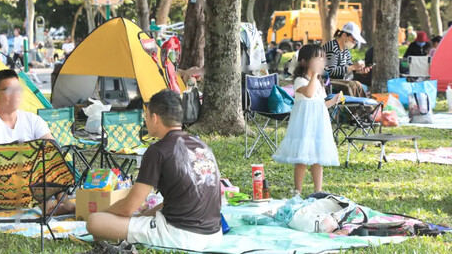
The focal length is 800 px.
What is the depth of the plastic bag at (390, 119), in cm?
1266.4
